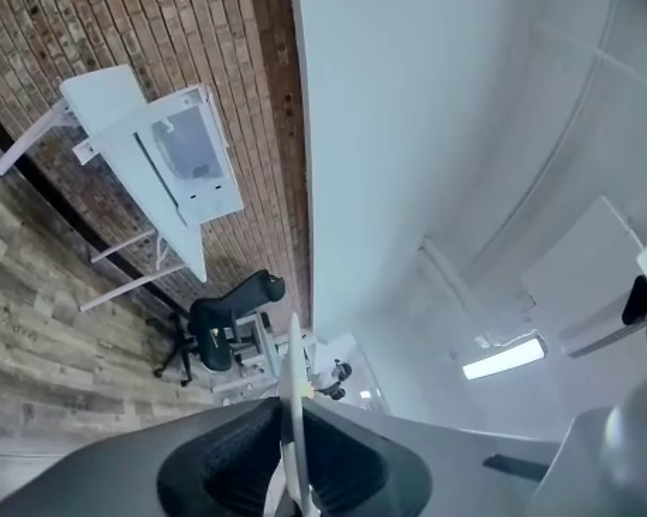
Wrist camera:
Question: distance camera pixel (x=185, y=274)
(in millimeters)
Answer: 1570 mm

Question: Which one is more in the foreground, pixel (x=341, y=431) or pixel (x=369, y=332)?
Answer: pixel (x=341, y=431)

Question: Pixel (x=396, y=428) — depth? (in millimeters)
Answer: 61 mm

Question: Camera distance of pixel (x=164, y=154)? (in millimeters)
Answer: 579 mm

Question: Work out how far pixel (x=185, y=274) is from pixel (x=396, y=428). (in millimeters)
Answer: 1921 mm

